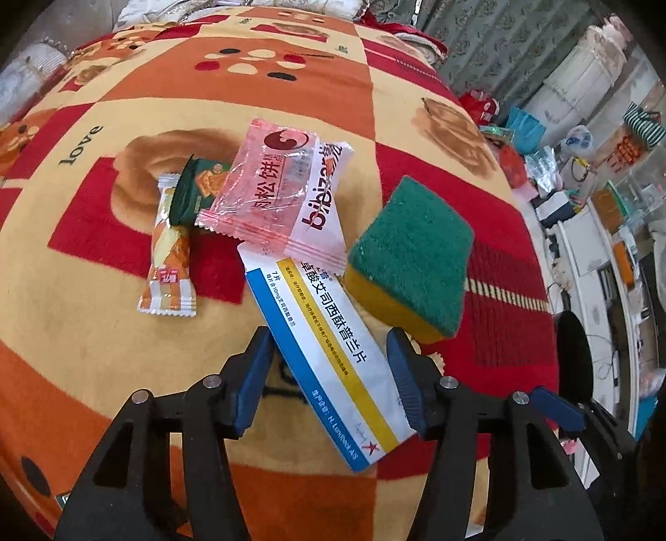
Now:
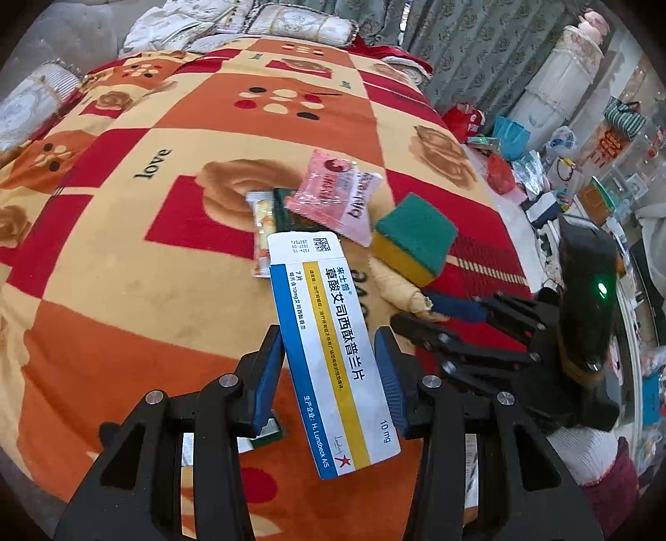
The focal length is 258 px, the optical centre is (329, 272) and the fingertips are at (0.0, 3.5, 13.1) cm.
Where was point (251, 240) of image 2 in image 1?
[147, 248]
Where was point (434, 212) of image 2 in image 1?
[441, 207]
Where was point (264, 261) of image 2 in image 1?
[155, 287]
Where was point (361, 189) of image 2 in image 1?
[324, 175]
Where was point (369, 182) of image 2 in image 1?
[337, 159]
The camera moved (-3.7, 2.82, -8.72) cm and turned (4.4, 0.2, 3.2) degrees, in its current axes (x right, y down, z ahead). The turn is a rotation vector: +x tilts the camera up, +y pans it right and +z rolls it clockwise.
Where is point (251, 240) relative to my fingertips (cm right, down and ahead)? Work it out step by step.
Match in image 1: (147, 248)
Lens distortion: too large to triangulate
Depth by eye ≈ 20.9 cm
Right of the camera ≈ -6.6 cm
Down from the camera ≈ -2.7 cm
From the fingertips = (right, down, depth) - fingertips = (-6.6, -2.7, 20.9) - (0.0, 3.5, 13.1) = (-6.6, -6.2, 7.8) cm
Between the fingers? no
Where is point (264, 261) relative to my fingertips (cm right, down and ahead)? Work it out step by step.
Match in image 1: (155, 287)
Lens distortion: too large to triangulate
Depth by eye ≈ 18.9 cm
Right of the camera = (x - centre x) * depth / focal length = (264 - 329) * 18.9 / 258 = -4.8 cm
Down from the camera = (y - centre y) * depth / focal length = (261 - 272) * 18.9 / 258 = -0.8 cm
From the fingertips = (right, down, depth) - fingertips = (-4.8, -0.8, 18.9) - (0.0, 3.5, 13.1) = (-4.8, -4.3, 5.8) cm
Between the fingers? no
